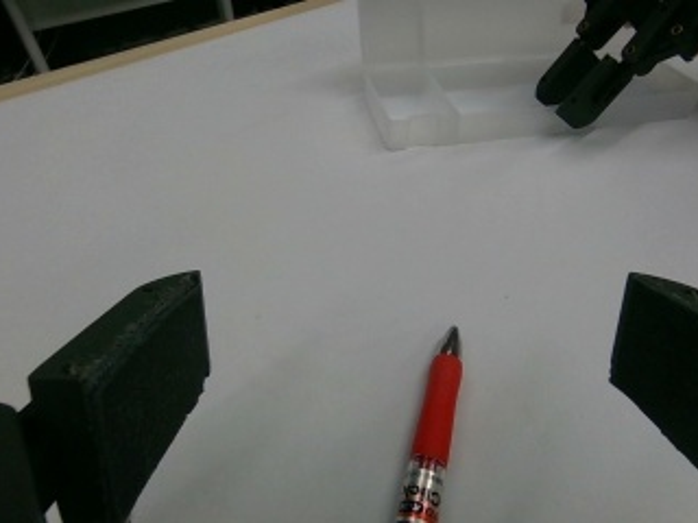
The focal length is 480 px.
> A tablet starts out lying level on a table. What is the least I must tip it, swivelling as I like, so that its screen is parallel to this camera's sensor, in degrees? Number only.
45
